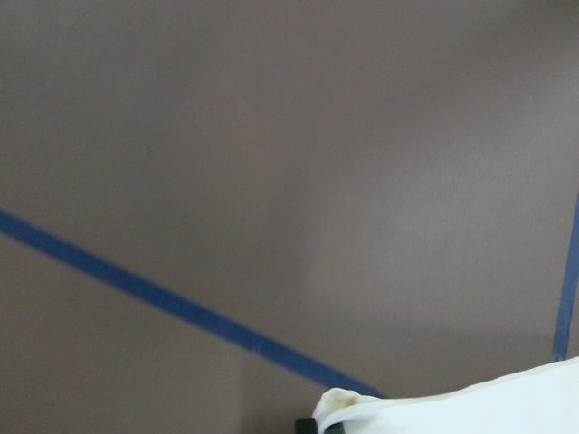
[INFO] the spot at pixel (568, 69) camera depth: 12.1 in
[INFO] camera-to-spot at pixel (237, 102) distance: 9.8 in
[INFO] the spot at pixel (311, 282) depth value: 8.9 in
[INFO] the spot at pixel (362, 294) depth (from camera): 9.0 in
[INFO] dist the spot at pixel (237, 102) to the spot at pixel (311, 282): 4.5 in
